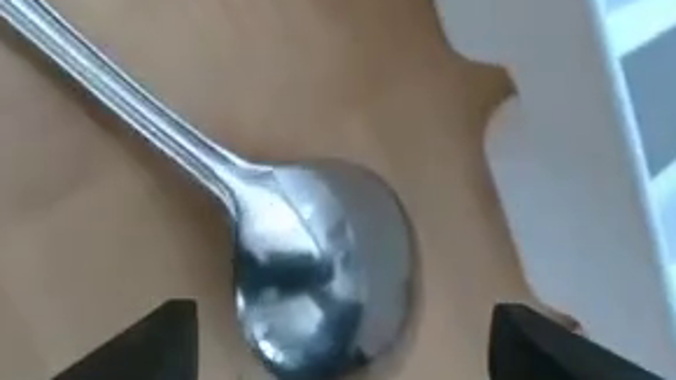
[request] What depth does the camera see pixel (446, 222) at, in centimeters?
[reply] 16.0cm
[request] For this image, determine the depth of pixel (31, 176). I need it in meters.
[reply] 0.110m
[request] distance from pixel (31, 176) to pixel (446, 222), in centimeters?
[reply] 8.5cm
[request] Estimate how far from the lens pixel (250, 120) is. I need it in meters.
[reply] 0.131m
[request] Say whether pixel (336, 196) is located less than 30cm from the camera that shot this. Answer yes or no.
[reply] yes
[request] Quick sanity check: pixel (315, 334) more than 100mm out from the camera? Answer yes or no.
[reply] yes
